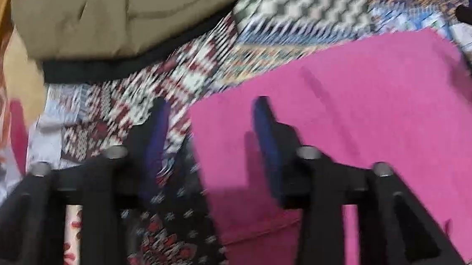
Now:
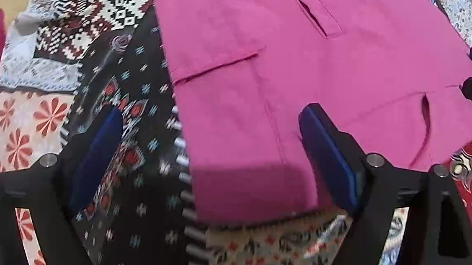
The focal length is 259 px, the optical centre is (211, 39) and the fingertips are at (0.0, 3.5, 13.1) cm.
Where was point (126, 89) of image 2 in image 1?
[172, 230]
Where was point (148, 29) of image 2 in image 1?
[187, 165]
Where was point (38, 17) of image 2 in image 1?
[60, 122]
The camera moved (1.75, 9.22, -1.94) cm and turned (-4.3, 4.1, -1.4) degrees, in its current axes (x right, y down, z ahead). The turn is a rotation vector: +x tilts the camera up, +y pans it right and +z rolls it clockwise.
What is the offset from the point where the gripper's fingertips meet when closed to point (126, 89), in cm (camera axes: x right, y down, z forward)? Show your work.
Same point in image 1: (172, 230)
Lens distortion: too large to triangulate
Depth ≈ 17.8 cm
Right of the camera ≈ -6.2 cm
Down from the camera ≈ 3.6 cm
From the fingertips = (right, down, depth) - fingertips = (-6.2, 3.6, 17.8) - (0.0, 3.5, 13.1) = (-6.2, 0.1, 4.7) cm
Is that point where the fingertips would close? no
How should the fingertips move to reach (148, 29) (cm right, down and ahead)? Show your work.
Same point in image 1: (187, 165)
Lens distortion: too large to triangulate
Depth ≈ 20.4 cm
Right of the camera = (x - centre x) · depth / focal length = (148 - 211) · 20.4 / 259 = -5.0 cm
Down from the camera = (y - centre y) · depth / focal length = (29 - 39) · 20.4 / 259 = -0.8 cm
From the fingertips = (right, down, depth) - fingertips = (-5.0, -0.8, 20.4) - (0.0, 3.5, 13.1) = (-5.0, -4.3, 7.3) cm
Is that point where the fingertips would close? no
